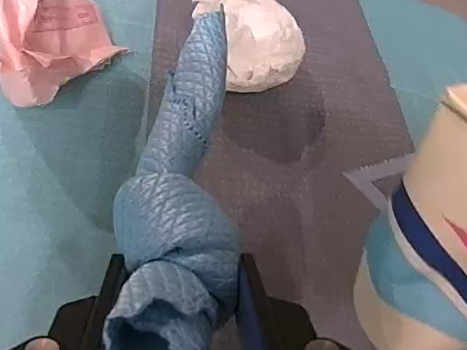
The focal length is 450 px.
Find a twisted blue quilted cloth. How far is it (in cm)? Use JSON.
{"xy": [180, 245], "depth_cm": 10.2}
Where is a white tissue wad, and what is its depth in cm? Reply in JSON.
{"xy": [263, 37], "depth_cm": 21.4}
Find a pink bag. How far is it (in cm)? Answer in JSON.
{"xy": [39, 33], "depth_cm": 16.6}
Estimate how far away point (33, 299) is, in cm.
16.4
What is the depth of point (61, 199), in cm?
18.9
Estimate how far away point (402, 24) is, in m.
0.340
